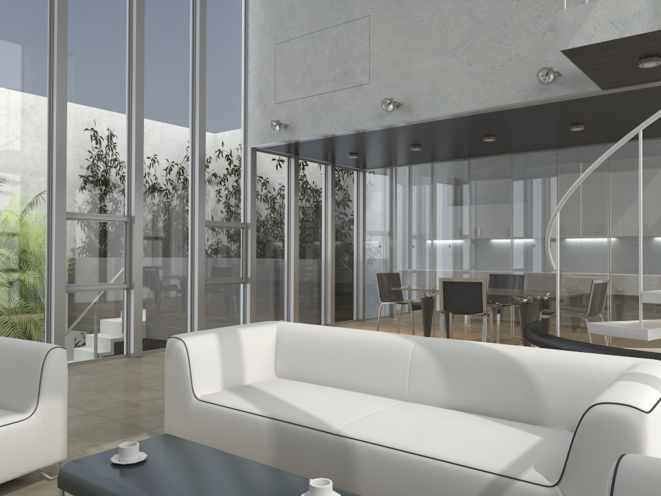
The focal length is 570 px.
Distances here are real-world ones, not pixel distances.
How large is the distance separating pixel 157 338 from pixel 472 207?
5.03 metres

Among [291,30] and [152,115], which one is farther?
[291,30]

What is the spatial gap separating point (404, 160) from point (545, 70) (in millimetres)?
3946

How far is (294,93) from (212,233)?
2134 millimetres

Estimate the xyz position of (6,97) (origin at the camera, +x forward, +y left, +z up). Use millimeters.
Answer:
(5586, 3159, 1464)

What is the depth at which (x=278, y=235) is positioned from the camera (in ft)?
28.2

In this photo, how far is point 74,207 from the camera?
612 cm

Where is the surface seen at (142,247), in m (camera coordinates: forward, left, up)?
(6.64, 2.18, 0.00)

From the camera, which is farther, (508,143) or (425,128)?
(508,143)

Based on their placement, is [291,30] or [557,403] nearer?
[557,403]

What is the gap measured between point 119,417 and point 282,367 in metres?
1.35

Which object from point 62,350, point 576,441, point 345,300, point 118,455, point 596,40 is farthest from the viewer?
point 345,300

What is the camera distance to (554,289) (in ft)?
26.6

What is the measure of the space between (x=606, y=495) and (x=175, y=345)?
8.32ft

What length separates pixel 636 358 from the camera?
266 cm

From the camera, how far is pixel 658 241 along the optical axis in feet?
24.0

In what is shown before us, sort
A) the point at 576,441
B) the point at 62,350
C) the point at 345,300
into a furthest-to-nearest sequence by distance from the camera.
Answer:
the point at 345,300 → the point at 62,350 → the point at 576,441

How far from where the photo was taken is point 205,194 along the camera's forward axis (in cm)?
752

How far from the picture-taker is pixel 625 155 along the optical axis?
24.9 ft

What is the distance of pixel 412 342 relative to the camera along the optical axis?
3277mm

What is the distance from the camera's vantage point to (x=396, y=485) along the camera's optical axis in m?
2.43

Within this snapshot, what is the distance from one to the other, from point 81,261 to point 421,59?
433 cm

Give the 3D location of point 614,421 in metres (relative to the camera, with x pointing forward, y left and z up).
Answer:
(1.91, -0.95, -0.58)
